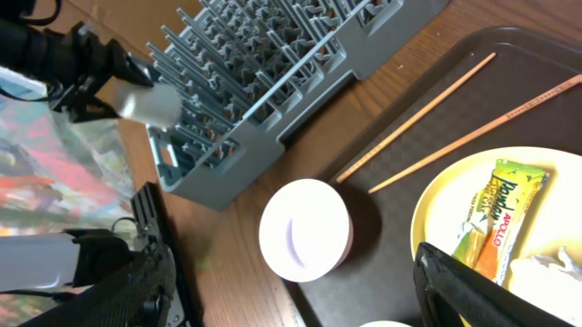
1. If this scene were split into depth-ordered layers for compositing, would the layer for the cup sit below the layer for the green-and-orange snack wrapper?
yes
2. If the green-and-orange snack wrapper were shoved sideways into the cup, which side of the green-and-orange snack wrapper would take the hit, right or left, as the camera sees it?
left
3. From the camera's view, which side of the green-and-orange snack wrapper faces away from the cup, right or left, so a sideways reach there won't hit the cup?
right
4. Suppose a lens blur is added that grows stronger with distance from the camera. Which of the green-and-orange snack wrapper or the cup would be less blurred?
the green-and-orange snack wrapper
